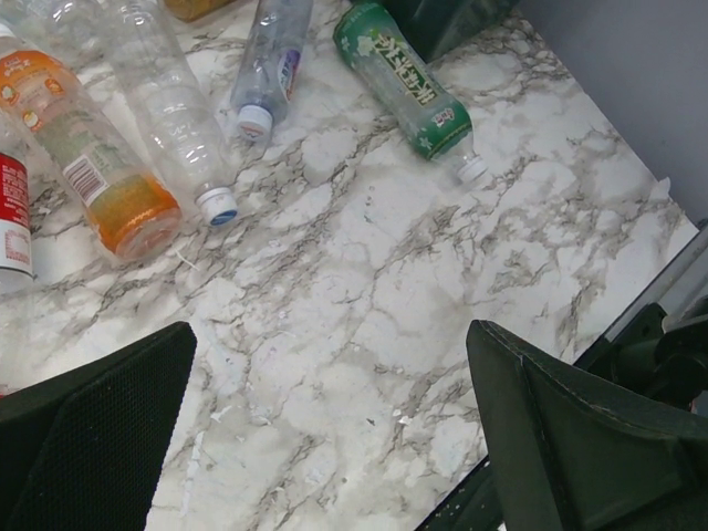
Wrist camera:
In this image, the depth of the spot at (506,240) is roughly 0.533 metres.
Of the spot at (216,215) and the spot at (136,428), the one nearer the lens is the spot at (136,428).
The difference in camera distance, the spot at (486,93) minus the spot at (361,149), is 0.085 metres.
